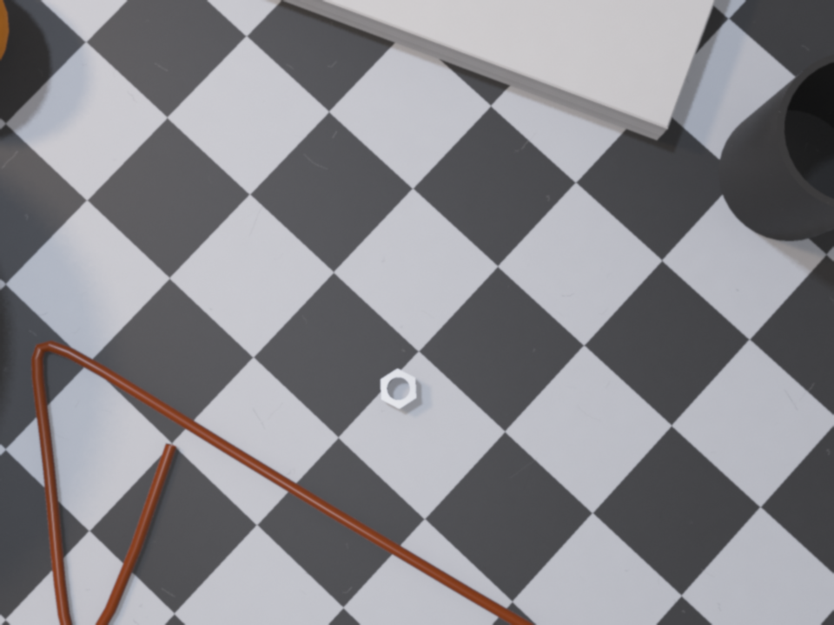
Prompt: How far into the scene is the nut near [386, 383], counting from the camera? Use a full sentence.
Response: The distance between the lens and the nut near [386, 383] is 17.3 inches.

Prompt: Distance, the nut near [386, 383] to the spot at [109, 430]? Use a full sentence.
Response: The 3D distance between the nut near [386, 383] and the spot at [109, 430] comes to 5.2 inches.

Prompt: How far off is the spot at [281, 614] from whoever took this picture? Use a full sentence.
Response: The depth of the spot at [281, 614] is 17.3 inches.

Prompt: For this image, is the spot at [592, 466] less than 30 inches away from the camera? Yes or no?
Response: yes

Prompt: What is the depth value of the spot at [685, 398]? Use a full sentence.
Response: The spot at [685, 398] appears at a camera distance of 17.6 inches.

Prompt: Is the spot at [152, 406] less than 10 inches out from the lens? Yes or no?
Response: no

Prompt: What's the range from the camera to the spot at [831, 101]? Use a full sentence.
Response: Along the camera's viewing axis, the spot at [831, 101] is 17.1 inches out.

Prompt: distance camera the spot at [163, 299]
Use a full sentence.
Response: From the lens, the spot at [163, 299] is about 17.8 inches away.

